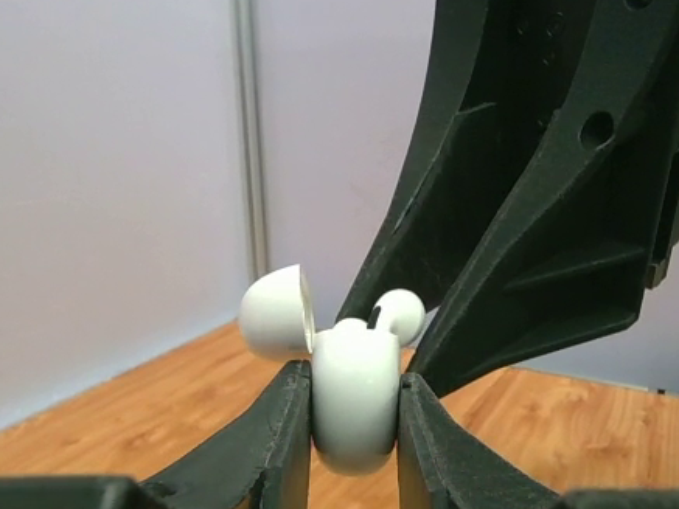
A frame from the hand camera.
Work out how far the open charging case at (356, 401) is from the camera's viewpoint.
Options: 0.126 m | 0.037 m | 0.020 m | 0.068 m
0.126 m
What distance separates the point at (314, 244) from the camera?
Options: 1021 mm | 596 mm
1021 mm
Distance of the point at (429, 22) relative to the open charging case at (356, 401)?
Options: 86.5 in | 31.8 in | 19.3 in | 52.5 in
31.8 in
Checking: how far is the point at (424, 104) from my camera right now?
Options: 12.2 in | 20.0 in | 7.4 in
7.4 in
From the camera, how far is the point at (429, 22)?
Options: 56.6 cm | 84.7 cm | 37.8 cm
84.7 cm
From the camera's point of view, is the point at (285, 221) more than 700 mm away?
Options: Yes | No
Yes
